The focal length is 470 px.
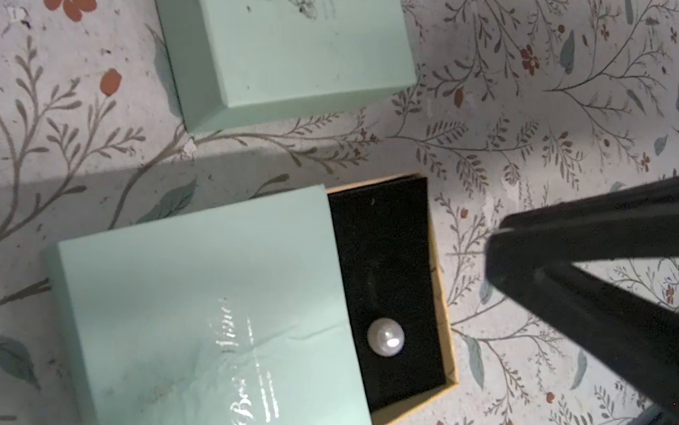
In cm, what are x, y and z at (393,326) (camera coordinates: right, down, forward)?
(1.9, 4.2, 18.7)

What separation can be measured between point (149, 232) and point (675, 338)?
0.458 feet

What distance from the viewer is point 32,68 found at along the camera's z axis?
14.1 cm

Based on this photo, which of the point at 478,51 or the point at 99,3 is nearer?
the point at 99,3

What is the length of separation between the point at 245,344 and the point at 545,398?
0.240 metres

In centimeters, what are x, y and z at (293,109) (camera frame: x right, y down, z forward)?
(-1.9, -3.7, 18.4)

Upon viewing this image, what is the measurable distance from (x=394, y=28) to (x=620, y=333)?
12.9 cm

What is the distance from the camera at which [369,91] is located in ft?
0.626

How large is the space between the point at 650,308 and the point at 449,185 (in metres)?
0.136

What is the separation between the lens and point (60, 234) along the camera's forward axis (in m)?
0.141

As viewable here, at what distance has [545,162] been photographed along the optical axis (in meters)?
0.337

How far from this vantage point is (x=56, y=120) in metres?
0.144

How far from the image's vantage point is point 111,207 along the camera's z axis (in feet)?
0.502

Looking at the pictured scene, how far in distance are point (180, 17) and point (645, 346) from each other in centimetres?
16.2

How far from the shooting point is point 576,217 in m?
0.142

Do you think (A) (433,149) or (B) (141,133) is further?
(A) (433,149)

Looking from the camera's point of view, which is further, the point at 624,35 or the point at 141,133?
the point at 624,35

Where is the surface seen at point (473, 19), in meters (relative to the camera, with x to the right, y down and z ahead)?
(0.074, -0.104, 0.300)

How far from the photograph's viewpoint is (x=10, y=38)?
0.137m

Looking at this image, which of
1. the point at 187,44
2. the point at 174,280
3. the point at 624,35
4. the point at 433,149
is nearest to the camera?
the point at 174,280

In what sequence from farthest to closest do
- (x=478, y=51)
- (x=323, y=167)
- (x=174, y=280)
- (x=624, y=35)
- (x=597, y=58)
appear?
1. (x=624, y=35)
2. (x=597, y=58)
3. (x=478, y=51)
4. (x=323, y=167)
5. (x=174, y=280)

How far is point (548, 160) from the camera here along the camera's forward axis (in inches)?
13.38

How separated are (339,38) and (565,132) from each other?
230 millimetres
